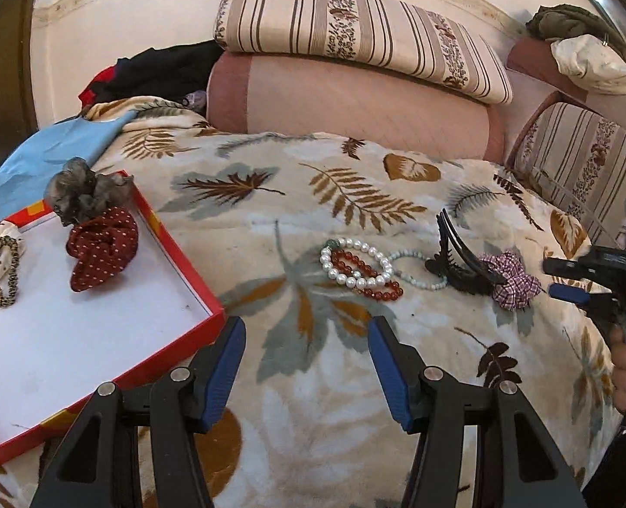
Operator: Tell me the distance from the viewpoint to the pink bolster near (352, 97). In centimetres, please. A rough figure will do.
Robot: That's 51 centimetres.
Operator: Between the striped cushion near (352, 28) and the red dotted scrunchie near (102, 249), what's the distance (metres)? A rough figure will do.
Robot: Straight line: 0.57 metres.
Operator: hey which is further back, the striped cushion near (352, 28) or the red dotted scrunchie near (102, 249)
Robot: The striped cushion is more distant.
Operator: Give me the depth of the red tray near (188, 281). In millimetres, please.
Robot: It's roughly 192 millimetres from the lens.
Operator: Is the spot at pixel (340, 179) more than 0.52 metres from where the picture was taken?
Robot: Nope.
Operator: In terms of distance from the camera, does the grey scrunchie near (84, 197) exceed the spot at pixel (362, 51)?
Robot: Nope.
